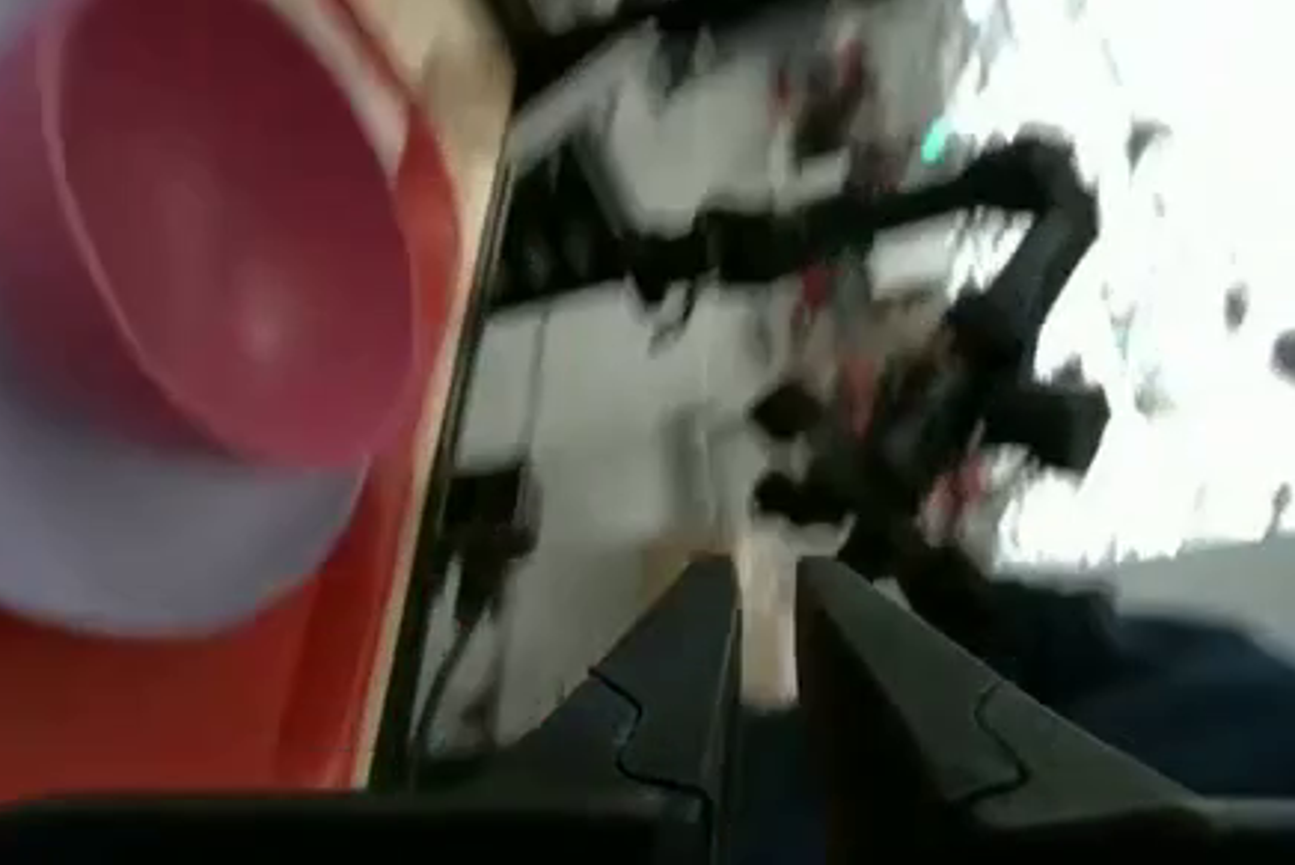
Operator: Ignore everything else; how wide is the bowl at column 185, row 266 in millimetres? A rough figure will do.
Robot: 141 mm or so.
Operator: What's the range from the camera to the plate at column 120, row 536 in millimetres? A rough figure will do.
Robot: 299 mm or so.
